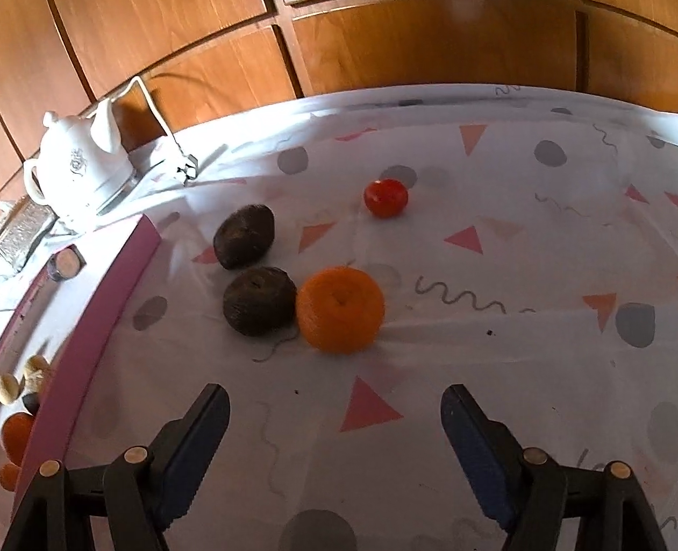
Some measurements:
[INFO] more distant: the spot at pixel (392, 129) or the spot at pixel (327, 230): the spot at pixel (392, 129)
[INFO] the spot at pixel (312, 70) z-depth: 375 mm
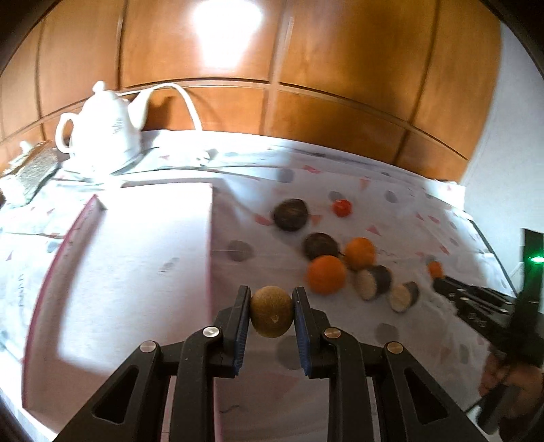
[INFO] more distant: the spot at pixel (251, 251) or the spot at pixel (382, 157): the spot at pixel (382, 157)
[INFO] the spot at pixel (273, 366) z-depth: 143 mm
